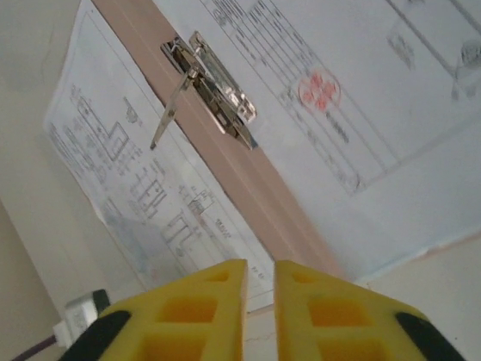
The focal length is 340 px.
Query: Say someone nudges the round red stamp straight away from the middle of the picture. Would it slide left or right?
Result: right
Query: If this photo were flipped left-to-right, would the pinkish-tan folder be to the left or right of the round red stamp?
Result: right
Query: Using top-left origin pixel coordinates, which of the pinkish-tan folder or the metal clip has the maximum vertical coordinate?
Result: the pinkish-tan folder
